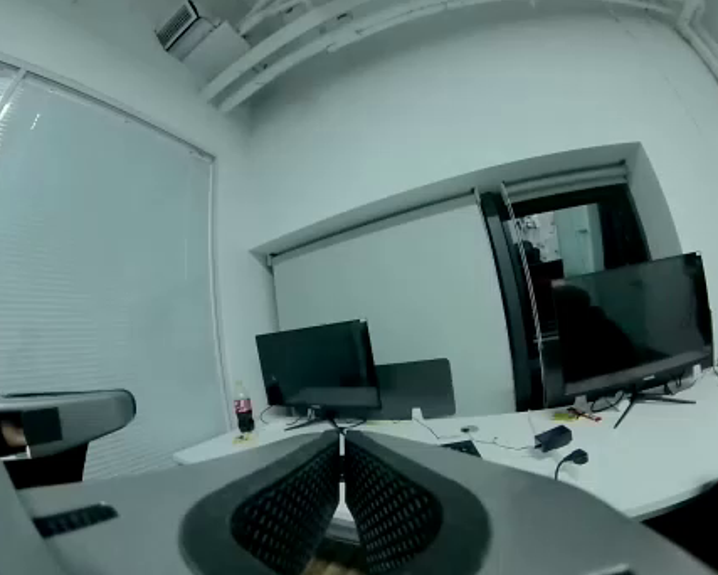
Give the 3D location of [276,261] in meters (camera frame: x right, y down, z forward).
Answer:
(-0.550, -0.181, 1.662)

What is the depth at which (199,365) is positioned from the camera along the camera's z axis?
3.642ft

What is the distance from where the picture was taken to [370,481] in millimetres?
80

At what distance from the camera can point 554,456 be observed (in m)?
0.50

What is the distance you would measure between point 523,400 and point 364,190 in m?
1.31

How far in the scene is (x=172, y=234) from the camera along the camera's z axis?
1136 mm

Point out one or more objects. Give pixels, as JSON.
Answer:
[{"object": "keyboard", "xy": [459, 446]}]

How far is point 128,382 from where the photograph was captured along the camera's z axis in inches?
30.66

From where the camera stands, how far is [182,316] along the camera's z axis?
43.13 inches

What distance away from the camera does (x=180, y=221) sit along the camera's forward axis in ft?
3.92

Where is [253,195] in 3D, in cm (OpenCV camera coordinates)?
(-71.8, -64.0, 163.5)

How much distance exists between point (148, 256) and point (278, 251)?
794 mm

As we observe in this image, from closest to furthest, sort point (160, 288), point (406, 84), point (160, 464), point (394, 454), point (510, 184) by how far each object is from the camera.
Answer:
point (394, 454)
point (160, 464)
point (160, 288)
point (510, 184)
point (406, 84)

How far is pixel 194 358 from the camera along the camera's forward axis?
1094 mm

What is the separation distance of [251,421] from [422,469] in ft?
4.33

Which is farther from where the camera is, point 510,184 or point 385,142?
point 385,142

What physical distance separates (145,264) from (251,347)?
72.9cm

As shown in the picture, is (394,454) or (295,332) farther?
(295,332)
